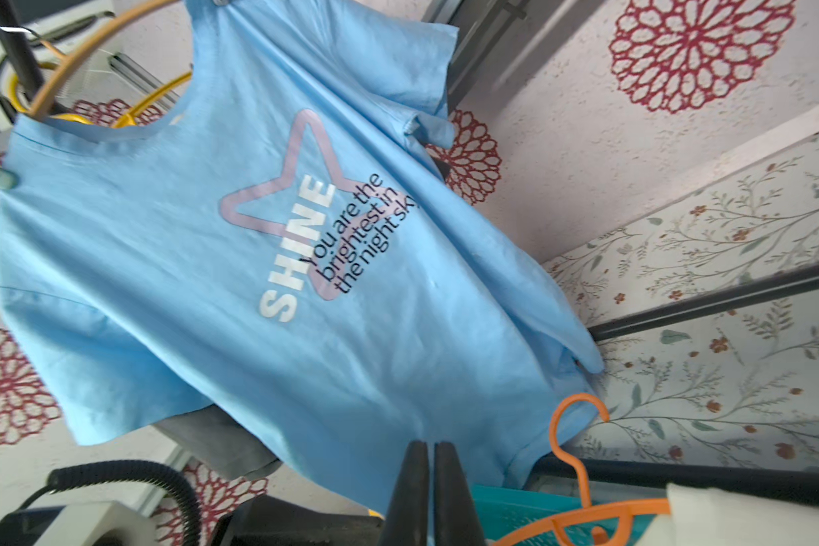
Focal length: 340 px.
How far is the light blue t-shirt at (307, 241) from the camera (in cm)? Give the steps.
Real span ≈ 41.6 cm
Edge pixels: (263, 442), (360, 5)
Span in the image = sqrt((360 - 263)^2 + (442 - 5)^2) = 448 px
Depth = focal length * real span / span in the image = 340 * 41.6 / 448 = 31.6 cm
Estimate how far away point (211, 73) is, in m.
0.325
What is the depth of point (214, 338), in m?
0.320
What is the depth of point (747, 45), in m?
0.378
